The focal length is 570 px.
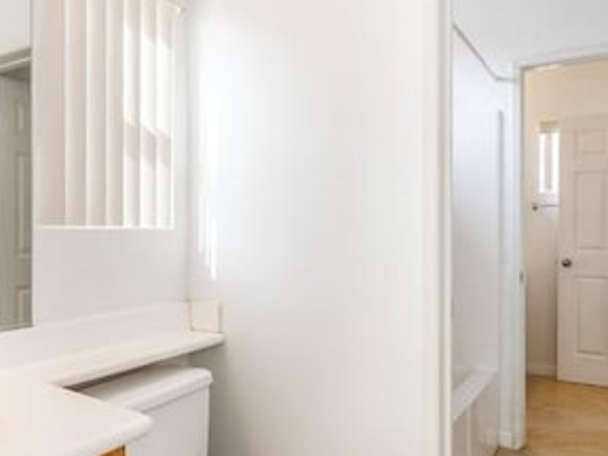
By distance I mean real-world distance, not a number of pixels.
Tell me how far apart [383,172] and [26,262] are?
3.37 ft

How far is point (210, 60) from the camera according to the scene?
1.94 meters

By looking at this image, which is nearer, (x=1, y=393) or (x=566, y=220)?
(x=1, y=393)

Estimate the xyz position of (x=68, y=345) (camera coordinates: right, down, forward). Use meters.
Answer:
(-0.68, 0.33, 1.57)

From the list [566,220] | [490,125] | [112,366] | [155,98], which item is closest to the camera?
[112,366]

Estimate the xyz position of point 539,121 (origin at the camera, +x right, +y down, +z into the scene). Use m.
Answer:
(1.81, -0.85, 4.64)

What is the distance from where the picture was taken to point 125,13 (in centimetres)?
174

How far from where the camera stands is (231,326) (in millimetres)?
1932

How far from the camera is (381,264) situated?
167 cm

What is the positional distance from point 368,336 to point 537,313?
328 cm

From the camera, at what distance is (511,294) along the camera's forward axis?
315 cm

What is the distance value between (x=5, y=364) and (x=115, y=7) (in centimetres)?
110

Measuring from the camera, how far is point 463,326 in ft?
9.88

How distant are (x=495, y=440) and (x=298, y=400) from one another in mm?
1604

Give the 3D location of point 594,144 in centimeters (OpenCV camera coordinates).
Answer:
(199, -59, 418)

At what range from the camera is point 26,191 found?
4.85ft

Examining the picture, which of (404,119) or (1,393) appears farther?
(404,119)

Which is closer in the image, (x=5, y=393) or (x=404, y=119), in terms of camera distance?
(x=5, y=393)

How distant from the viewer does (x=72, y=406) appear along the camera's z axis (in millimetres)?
1128

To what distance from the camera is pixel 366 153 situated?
1.68 meters

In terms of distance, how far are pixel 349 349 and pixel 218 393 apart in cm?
53

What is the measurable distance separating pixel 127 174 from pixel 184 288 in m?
0.48

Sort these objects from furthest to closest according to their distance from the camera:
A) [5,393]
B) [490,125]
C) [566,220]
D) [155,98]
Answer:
1. [566,220]
2. [490,125]
3. [155,98]
4. [5,393]
